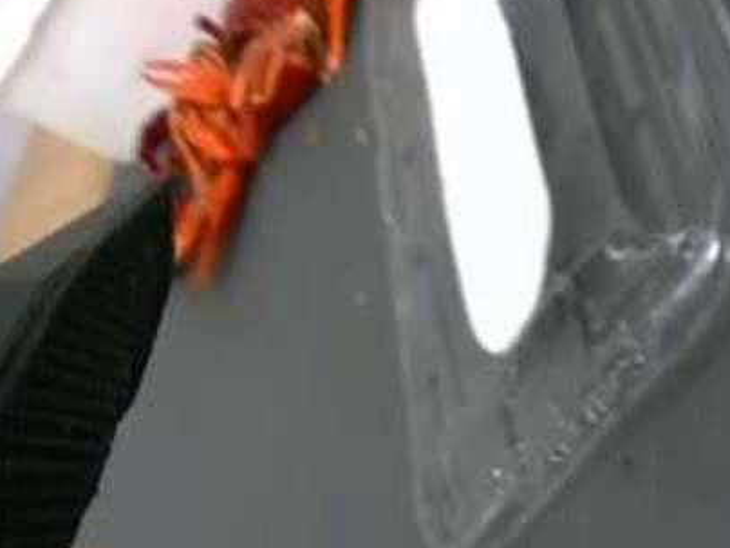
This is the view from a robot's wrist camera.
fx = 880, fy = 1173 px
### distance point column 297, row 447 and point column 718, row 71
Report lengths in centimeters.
16.0 cm

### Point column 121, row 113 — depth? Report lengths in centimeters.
Estimated at 48.8 cm.

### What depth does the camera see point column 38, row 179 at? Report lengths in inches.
Point column 38, row 179 sits about 30.7 in away.

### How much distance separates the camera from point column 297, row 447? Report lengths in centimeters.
Roughly 28.9 cm from the viewpoint.

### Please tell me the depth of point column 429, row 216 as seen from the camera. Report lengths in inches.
It's roughly 10.6 in from the lens.

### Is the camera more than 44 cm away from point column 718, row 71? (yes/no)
no

